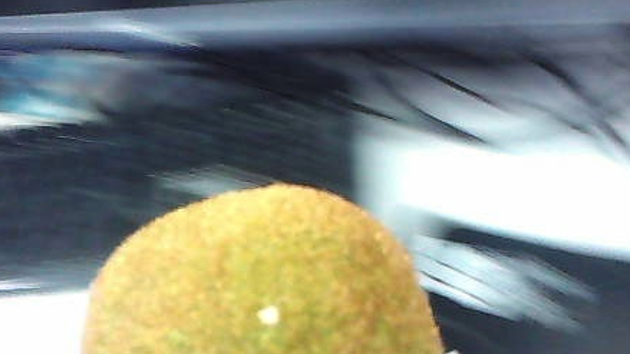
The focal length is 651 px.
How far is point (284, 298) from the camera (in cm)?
8.6
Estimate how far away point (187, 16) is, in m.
0.402
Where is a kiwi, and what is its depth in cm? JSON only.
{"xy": [262, 341], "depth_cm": 8.3}
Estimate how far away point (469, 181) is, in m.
0.453
